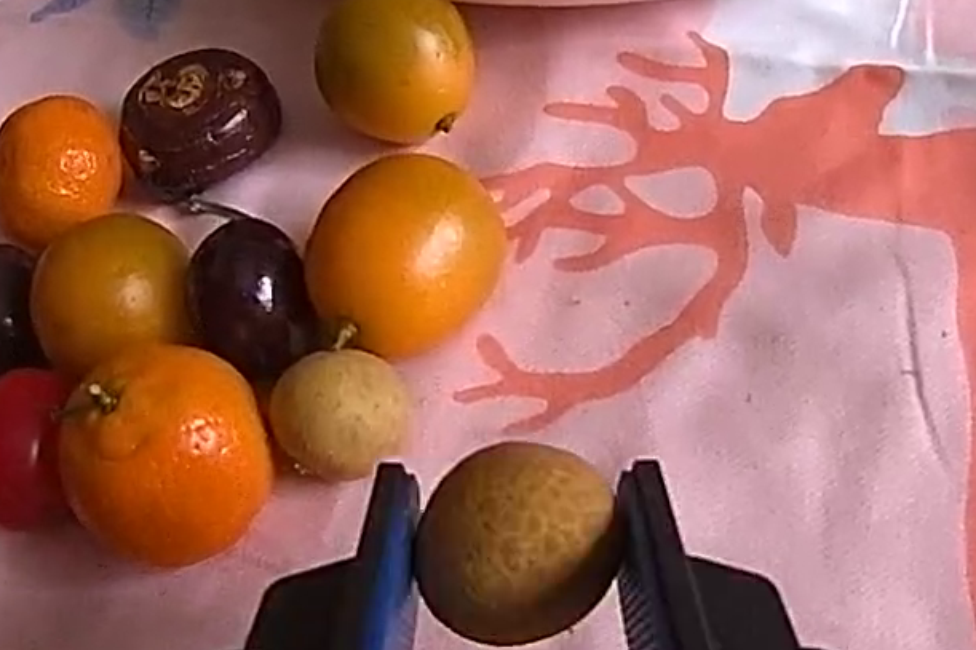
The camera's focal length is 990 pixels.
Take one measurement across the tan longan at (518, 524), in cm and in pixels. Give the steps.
Physical size ≈ 2.4 cm
Opposite edges: (518, 441), (518, 646)
Size in the image = 646 − 441 = 205 px
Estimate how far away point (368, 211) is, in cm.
18.1
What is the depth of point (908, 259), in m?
0.191
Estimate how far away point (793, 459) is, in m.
0.171
